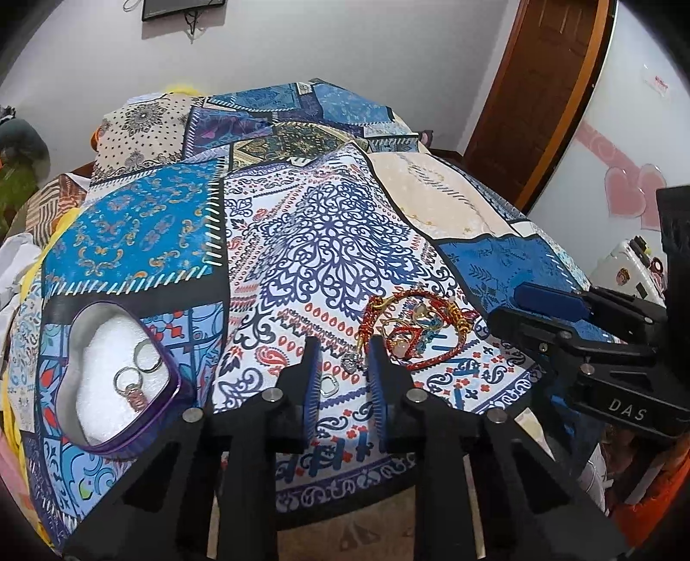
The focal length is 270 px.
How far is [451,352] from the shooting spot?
5.37 inches

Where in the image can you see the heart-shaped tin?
(82, 380)

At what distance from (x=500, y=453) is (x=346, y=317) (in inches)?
4.23

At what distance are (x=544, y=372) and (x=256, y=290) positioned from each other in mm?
177

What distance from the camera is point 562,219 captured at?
86.4 centimetres

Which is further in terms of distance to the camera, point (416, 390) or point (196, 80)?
point (196, 80)

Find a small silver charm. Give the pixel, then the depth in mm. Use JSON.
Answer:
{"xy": [352, 362], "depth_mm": 130}

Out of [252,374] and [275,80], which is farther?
[275,80]

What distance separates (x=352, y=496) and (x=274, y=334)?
87 mm

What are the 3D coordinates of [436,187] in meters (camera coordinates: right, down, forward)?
(0.115, -0.115, 0.311)

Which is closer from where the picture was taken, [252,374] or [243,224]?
[252,374]

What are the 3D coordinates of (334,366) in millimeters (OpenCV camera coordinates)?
(-6, 44, 127)

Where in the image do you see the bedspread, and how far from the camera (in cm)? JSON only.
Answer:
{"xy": [311, 224], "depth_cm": 18.2}

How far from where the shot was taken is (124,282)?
170mm

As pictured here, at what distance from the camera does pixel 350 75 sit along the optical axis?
120.2cm

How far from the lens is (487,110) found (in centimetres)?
155.3

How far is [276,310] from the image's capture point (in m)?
0.138

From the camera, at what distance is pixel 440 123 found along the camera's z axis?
170.9 cm

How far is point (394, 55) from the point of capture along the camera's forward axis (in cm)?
115.5

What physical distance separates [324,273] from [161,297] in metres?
0.134
